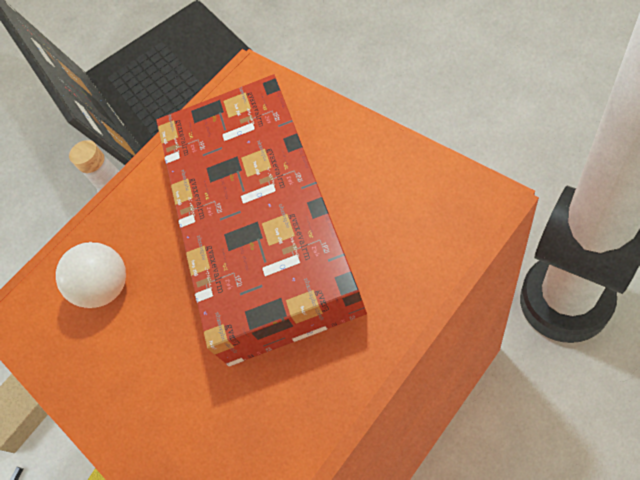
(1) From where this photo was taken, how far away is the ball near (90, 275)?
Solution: ~359 mm
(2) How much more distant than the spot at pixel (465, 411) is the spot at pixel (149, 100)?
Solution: ~303 mm
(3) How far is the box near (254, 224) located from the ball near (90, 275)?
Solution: ~108 mm
